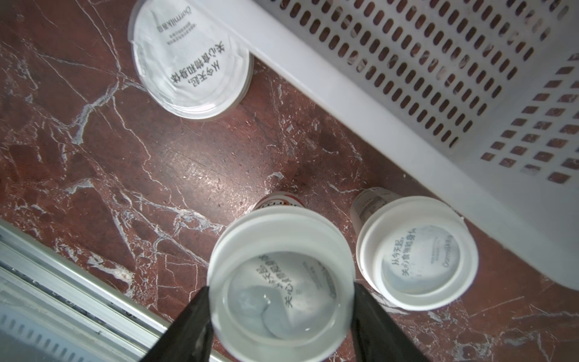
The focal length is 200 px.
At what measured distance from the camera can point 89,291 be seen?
23.7cm

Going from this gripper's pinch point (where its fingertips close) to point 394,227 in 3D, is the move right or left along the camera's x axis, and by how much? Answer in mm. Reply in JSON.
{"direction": "right", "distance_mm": 67}

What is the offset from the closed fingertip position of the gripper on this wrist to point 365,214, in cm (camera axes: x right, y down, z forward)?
(6.3, -2.3, 6.7)

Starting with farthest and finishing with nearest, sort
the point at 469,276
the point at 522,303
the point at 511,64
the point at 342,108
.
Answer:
the point at 522,303 > the point at 511,64 > the point at 469,276 > the point at 342,108

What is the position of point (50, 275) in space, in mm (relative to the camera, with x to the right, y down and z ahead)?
(-269, 105, 233)

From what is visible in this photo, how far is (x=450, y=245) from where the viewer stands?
0.436ft

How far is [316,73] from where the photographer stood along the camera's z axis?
3.12 inches

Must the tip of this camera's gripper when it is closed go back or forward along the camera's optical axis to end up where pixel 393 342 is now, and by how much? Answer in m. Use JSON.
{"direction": "back", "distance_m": 0.033}

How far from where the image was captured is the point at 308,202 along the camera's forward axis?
204 mm

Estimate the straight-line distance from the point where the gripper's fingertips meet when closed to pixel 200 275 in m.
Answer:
0.17

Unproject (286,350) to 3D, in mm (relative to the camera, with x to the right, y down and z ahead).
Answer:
(1, 69, 87)

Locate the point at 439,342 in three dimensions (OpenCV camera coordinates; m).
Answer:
(0.184, 0.182, 0.241)

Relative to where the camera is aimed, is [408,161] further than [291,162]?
No

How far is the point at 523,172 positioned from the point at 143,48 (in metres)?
0.27

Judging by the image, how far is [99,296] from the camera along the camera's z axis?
23.8 cm

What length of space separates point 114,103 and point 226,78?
0.14m

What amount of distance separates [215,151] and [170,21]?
98mm

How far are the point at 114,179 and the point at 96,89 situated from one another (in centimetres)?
7.9

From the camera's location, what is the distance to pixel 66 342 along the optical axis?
0.25m

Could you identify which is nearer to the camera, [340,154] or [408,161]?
[408,161]

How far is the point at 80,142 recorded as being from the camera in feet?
0.65

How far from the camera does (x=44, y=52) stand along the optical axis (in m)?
0.18

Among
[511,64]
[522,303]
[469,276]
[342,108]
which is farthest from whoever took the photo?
[522,303]

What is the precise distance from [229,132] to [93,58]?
13.1 centimetres

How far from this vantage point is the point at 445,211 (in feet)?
0.41

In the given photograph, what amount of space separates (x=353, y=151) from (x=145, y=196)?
8.37 inches

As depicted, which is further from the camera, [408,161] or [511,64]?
[511,64]
